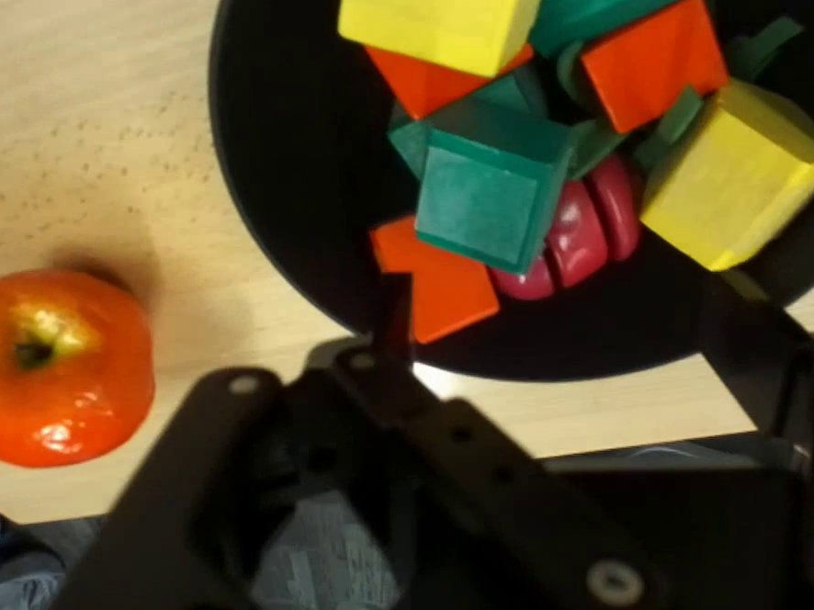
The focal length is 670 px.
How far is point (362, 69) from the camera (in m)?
0.20
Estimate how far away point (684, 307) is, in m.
0.21
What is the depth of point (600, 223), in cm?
19.7
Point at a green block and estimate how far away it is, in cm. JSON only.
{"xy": [478, 201], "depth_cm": 16.6}
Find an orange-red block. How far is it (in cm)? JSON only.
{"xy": [455, 298], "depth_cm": 19.7}
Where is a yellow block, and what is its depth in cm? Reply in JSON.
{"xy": [735, 182], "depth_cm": 17.0}
